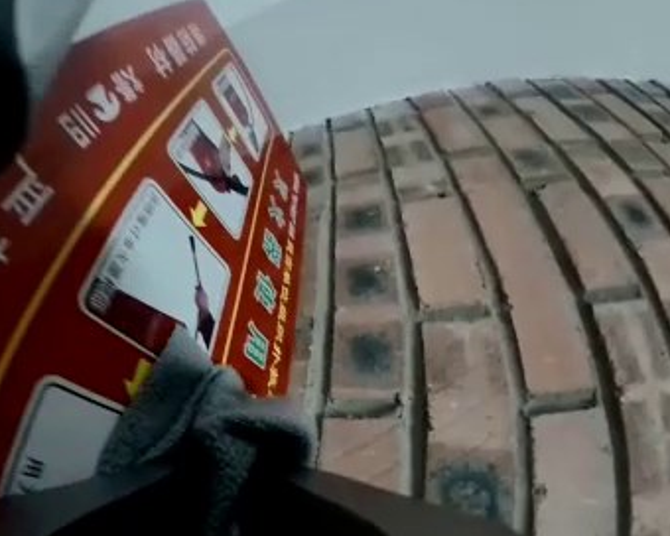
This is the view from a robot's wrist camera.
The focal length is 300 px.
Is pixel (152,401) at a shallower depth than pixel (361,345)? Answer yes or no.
yes

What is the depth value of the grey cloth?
Its depth is about 73 mm.

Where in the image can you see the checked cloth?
This photo doesn't show any checked cloth.

